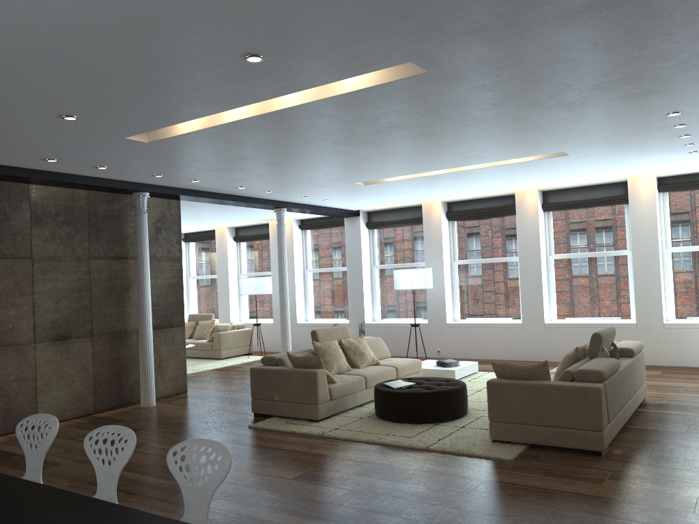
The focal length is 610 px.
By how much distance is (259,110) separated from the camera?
508cm

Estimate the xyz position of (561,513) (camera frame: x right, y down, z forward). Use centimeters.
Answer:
(138, 163, 393)

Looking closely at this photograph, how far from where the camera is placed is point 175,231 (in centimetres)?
905

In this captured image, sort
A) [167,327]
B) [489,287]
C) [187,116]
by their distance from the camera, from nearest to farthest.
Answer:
[187,116] → [167,327] → [489,287]

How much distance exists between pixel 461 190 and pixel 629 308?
11.2ft

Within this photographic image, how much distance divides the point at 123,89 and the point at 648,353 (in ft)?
28.5

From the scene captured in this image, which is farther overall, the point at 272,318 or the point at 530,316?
the point at 272,318

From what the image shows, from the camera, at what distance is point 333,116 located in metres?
5.23

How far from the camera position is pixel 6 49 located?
3.49 m

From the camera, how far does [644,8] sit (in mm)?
3332

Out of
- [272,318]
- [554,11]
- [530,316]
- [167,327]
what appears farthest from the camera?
[272,318]

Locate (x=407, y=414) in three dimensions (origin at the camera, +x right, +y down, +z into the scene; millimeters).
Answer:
(619, 1617, 6416)

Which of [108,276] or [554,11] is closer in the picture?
[554,11]

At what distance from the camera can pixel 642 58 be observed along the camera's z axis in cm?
413

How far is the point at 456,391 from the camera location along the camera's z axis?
6.52 meters

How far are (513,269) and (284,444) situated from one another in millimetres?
6565

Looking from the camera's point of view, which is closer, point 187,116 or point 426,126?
point 187,116

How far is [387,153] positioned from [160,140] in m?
2.49

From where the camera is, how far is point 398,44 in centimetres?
369

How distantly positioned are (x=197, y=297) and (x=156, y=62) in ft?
40.8

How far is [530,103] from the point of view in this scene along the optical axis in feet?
16.8

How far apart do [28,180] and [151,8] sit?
476 centimetres

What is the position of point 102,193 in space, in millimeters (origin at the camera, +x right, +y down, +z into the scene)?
(-3287, -911, 8041)
